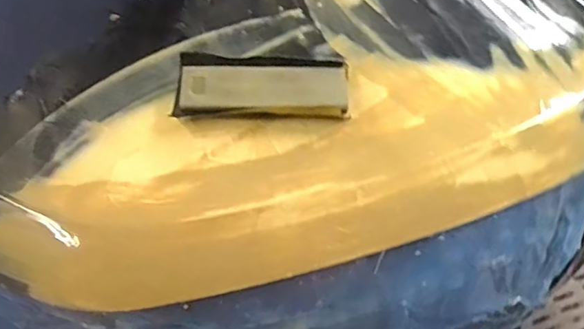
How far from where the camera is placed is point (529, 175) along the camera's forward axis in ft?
2.712

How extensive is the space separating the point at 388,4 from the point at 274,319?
1.803 feet

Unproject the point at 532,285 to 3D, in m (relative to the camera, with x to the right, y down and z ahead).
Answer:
(0.474, 0.240, 1.080)

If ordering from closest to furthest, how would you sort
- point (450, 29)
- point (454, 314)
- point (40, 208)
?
point (40, 208)
point (450, 29)
point (454, 314)

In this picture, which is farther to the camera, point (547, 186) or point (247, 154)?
point (547, 186)

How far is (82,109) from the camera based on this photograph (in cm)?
81.6

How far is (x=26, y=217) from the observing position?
0.723m

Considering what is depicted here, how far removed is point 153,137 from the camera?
77.6 centimetres

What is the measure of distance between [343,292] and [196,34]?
472 mm

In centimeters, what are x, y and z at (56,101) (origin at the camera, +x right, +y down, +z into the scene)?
(-35.2, -9.4, 82.0)

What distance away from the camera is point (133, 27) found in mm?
881

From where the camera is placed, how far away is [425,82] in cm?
84.7

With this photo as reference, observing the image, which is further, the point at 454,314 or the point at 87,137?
the point at 454,314

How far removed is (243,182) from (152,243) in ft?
0.476

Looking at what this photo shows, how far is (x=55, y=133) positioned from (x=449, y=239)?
1.993 feet

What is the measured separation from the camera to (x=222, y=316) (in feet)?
2.697

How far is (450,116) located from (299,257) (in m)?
0.310

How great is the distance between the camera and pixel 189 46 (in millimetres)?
856

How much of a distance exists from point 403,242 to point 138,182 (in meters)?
0.383

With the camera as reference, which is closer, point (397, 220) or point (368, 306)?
point (397, 220)

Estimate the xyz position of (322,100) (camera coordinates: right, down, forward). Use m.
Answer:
(0.044, -0.092, 0.786)

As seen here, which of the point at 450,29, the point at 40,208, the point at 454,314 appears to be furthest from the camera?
the point at 454,314

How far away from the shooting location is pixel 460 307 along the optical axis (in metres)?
1.001
